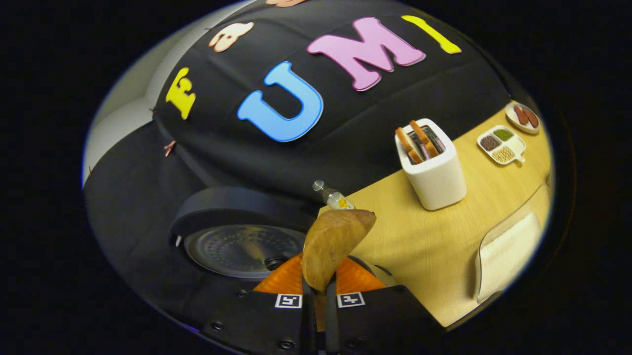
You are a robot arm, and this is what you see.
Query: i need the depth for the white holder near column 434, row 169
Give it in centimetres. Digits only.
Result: 23.7
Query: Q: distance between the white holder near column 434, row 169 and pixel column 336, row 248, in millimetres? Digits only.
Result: 268
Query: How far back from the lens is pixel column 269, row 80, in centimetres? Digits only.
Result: 45.9
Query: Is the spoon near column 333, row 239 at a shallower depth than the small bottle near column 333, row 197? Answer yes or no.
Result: yes
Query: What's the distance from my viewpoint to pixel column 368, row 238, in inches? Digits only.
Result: 16.8
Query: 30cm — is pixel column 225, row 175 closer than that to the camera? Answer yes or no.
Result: no
